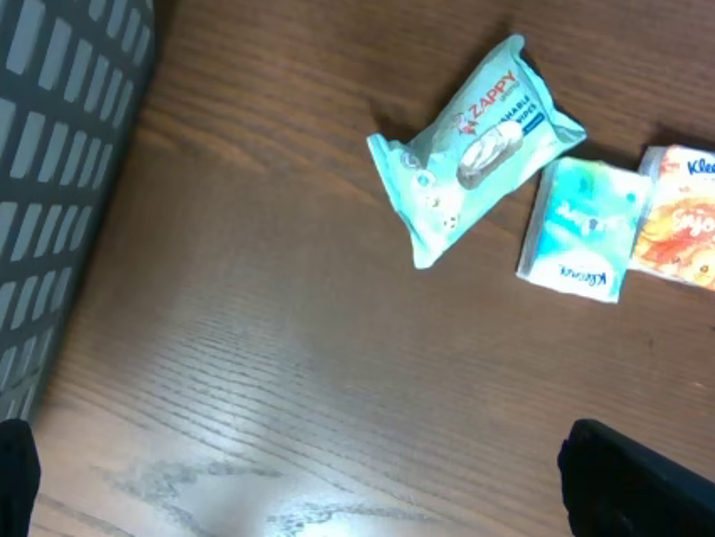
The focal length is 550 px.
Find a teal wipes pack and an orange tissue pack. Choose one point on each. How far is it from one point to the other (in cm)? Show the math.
Teal wipes pack: at (500, 132), depth: about 29.6 cm
Orange tissue pack: at (695, 221), depth: about 29.8 cm
Gap across the image: about 11.9 cm
Depth gap = 29.8 - 29.6 = 0.2 cm
Distance = sqrt(gap across the image^2 + depth gap^2) = sqrt(11.9^2 + 0.2^2) = 11.9 cm
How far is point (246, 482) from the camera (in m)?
0.353
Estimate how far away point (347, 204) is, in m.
0.341
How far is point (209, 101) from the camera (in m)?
0.346
